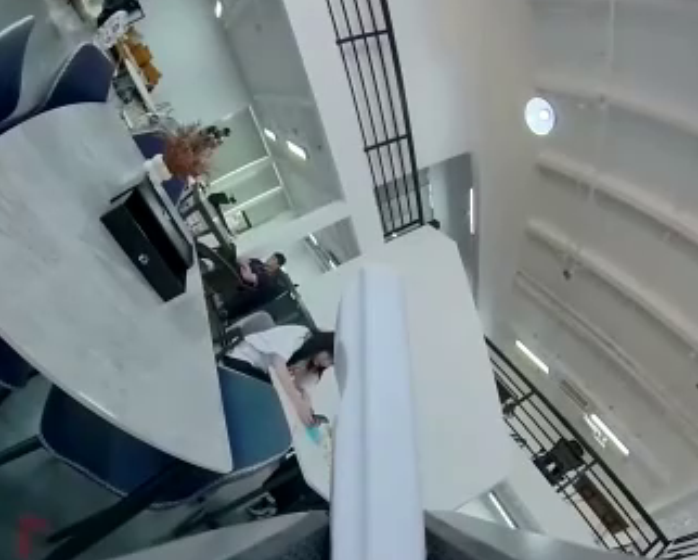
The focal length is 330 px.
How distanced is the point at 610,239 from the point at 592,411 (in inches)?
132.25

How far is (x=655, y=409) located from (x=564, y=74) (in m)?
5.557

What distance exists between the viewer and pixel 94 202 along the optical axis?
577 millimetres

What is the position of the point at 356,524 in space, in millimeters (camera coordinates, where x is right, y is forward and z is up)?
(2, 75, -67)

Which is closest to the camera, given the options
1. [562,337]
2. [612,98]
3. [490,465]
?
[490,465]

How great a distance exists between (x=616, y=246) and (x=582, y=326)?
1.726 metres

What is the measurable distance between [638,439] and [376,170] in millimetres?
6742

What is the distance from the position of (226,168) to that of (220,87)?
145.0 cm

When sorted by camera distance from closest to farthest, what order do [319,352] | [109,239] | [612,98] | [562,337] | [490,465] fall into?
[109,239] → [319,352] → [490,465] → [612,98] → [562,337]

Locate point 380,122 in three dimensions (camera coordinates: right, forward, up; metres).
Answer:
(0.414, 4.456, 2.186)

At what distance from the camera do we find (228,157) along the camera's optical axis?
6.047m

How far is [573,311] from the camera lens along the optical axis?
18.202 ft

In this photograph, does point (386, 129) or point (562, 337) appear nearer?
point (386, 129)

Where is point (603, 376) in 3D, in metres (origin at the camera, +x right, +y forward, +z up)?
(4.893, 5.084, -1.649)

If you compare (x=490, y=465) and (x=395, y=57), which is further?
(x=395, y=57)

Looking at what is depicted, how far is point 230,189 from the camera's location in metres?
6.122

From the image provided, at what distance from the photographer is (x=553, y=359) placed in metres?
6.185

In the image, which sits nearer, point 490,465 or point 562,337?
point 490,465

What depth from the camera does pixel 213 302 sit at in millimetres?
3845

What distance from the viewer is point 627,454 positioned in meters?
4.441

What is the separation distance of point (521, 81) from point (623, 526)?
6524 mm

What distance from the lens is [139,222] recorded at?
70.0cm

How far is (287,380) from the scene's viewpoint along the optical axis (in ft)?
5.280
